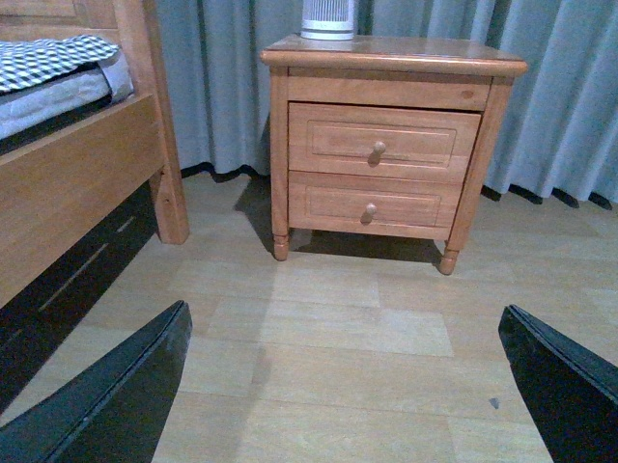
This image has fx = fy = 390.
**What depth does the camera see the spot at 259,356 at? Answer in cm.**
71.3

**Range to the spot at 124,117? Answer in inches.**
27.0

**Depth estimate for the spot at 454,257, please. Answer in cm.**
89.0

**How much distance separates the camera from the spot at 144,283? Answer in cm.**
87.5

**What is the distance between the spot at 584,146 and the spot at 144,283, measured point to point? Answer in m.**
1.269

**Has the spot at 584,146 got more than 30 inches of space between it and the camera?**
yep

